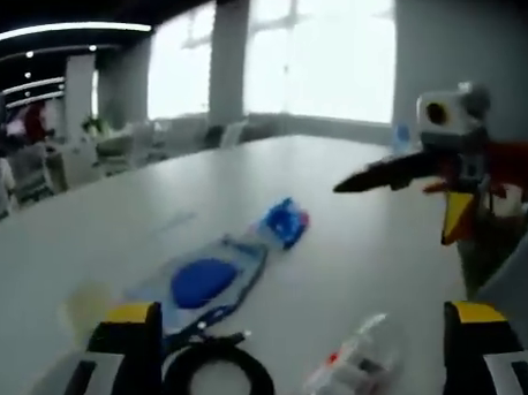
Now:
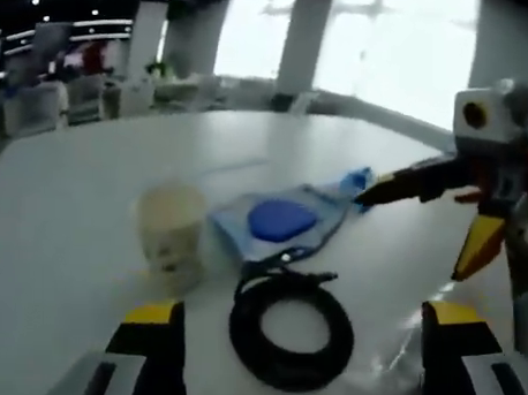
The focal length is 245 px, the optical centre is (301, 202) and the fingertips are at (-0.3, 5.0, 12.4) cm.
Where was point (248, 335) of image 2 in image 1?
out of view
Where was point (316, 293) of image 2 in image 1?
[234, 352]
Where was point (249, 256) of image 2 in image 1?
[170, 329]
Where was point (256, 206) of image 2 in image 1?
[178, 273]
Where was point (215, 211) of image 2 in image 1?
[138, 288]
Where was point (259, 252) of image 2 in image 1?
[181, 322]
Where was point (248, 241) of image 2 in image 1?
[171, 312]
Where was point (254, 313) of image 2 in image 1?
[181, 383]
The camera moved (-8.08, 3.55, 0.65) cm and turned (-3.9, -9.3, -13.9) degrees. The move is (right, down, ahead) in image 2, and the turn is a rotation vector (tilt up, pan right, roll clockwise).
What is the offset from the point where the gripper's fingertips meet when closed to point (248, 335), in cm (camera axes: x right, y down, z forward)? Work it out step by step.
Same point in image 1: out of view, so can't triangulate
Depth by eye: about 16.7 cm
Right of the camera: about -4.1 cm
Down from the camera: about 10.4 cm
From the fingertips = (right, down, depth) - fingertips = (-4.1, 10.4, 16.7) - (-0.3, 5.0, 12.4) = (-3.8, 5.4, 4.3) cm
Between the fingers? no
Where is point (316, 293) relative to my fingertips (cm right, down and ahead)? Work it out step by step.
Same point in image 1: (234, 352)
Lens distortion: too large to triangulate
Depth by eye: about 22.2 cm
Right of the camera: about 1.4 cm
Down from the camera: about 8.6 cm
From the fingertips = (right, down, depth) - fingertips = (1.4, 8.6, 22.2) - (-0.3, 5.0, 12.4) = (1.7, 3.6, 9.8) cm
Between the fingers? no
